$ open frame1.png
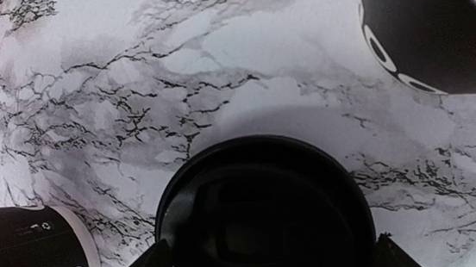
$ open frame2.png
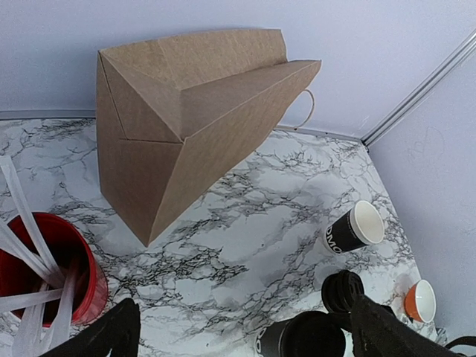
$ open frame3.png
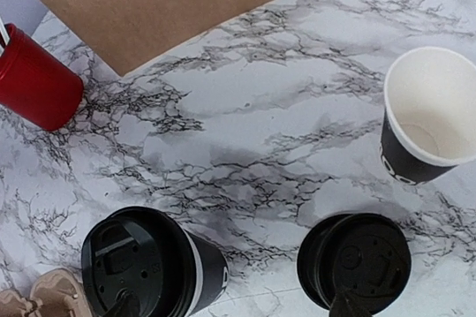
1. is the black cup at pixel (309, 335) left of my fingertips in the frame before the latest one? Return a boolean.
false
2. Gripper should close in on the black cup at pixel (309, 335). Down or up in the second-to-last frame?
down
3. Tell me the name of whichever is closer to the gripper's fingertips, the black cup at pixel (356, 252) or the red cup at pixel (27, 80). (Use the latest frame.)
the black cup
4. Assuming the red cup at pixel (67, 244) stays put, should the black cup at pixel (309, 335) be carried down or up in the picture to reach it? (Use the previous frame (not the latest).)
up
